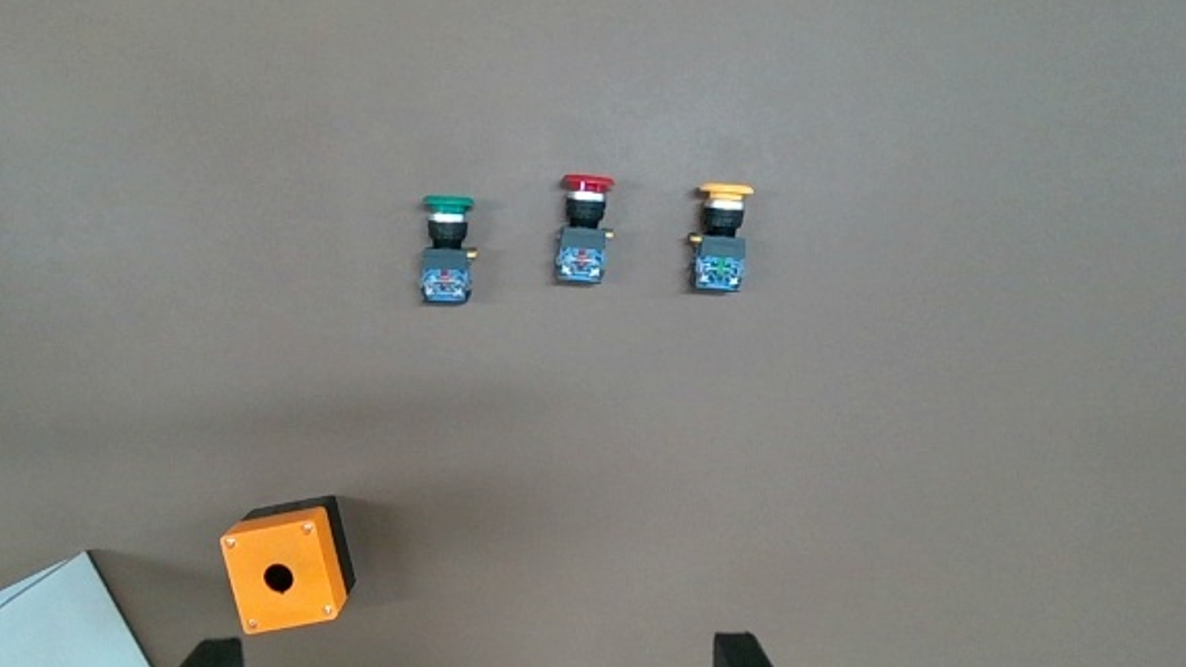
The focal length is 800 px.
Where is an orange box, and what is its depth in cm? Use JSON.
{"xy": [287, 552], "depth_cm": 58.1}
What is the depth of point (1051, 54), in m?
0.585
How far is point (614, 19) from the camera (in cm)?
58.6
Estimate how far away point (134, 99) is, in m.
0.599
